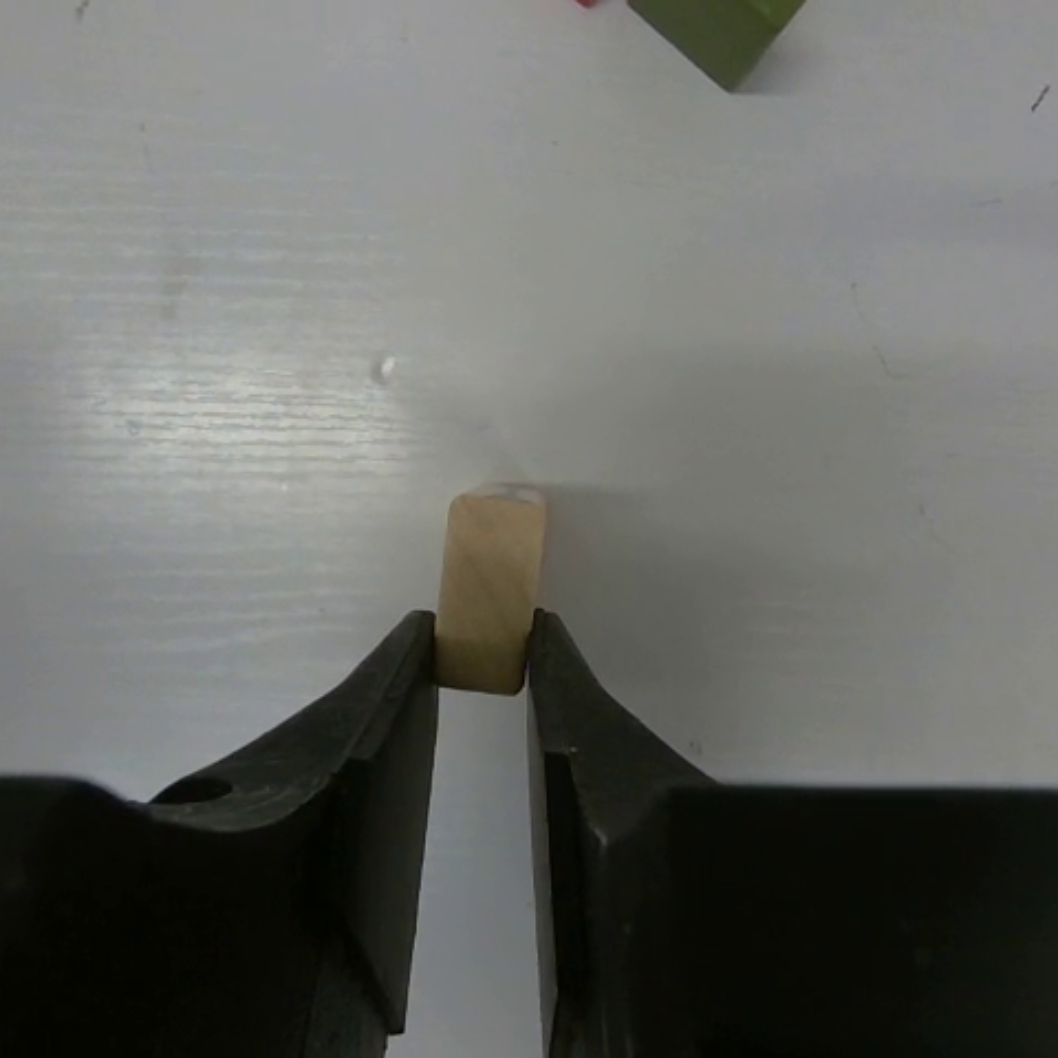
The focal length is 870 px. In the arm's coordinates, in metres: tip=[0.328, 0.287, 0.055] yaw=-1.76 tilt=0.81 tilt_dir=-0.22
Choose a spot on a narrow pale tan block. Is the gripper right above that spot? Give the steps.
Narrow pale tan block: pixel (492, 552)
Going straight down, the gripper lands at: (481, 633)
Offset right in the picture: about 0.002 m
Offset up in the picture: about 0.016 m
Picture right, in the arm's axes = (cos(yaw), sin(yaw)) = (cos(-1.76), sin(-1.76)) = (-0.188, -0.982)
Picture up, in the arm's axes = (-sin(yaw), cos(yaw)) = (0.982, -0.188)
Move = offset right * picture right + offset up * picture up = 0.002 * (-0.188, -0.982) + 0.016 * (0.982, -0.188) = (0.015, -0.005) m
Target = tip + move = (0.328, 0.287) + (0.015, -0.005) = (0.343, 0.282) m
Distance to move = sqrt(0.015^2 + (-0.005)^2) = 0.016 m
Lined up (within 0.02 m)? 0.016 < 0.02, so yes
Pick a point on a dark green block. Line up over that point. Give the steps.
Dark green block: pixel (724, 34)
Going straight down, the gripper lands at: (481, 633)
Offset right in the picture: about 0.047 m
Offset up in the picture: about 0.112 m
Picture right, in the arm's axes = (cos(yaw), sin(yaw)) = (cos(-1.76), sin(-1.76)) = (-0.188, -0.982)
Picture up, in the arm's axes = (-sin(yaw), cos(yaw)) = (0.982, -0.188)
Move = offset right * picture right + offset up * picture up = 0.047 * (-0.188, -0.982) + 0.112 * (0.982, -0.188) = (0.101, -0.067) m
Target = tip + move = (0.328, 0.287) + (0.101, -0.067) = (0.429, 0.220) m
Distance to move = sqrt(0.101^2 + (-0.067)^2) = 0.121 m
Lined up before the move (within 0.02 m)? 0.121 >= 0.02, so no
